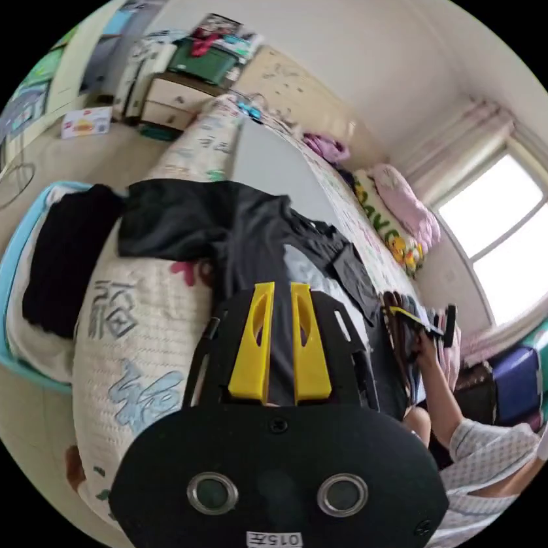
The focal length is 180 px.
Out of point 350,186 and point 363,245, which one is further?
point 350,186

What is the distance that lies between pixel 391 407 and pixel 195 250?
0.58 metres

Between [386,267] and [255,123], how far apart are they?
1.24 m

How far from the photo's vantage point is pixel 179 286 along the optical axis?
0.24 m

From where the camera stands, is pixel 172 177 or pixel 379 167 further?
pixel 379 167

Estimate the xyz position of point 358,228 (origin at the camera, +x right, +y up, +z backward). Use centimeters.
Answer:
(48.1, 26.4, -96.3)

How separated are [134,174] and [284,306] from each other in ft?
4.21

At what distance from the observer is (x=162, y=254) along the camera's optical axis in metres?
0.24

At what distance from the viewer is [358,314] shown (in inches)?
17.78

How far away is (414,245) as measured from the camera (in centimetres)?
123.4

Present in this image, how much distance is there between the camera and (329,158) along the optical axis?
1693mm

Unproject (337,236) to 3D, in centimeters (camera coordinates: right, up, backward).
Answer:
(20.8, 12.6, -57.9)

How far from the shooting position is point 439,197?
155.0cm

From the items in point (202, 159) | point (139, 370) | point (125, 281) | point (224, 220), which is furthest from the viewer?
point (202, 159)

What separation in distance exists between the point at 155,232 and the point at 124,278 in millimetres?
85

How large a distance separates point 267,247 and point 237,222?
7.4cm

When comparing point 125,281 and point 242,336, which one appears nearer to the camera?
point 242,336

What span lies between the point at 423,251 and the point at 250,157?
1633 millimetres

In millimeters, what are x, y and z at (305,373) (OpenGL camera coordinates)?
(12, -39, -65)

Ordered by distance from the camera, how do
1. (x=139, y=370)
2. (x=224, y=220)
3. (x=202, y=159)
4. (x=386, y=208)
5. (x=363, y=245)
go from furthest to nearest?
(x=386, y=208) → (x=363, y=245) → (x=202, y=159) → (x=224, y=220) → (x=139, y=370)

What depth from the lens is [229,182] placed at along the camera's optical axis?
0.39 m

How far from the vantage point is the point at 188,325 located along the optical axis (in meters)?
0.21

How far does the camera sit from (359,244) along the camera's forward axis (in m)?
0.81
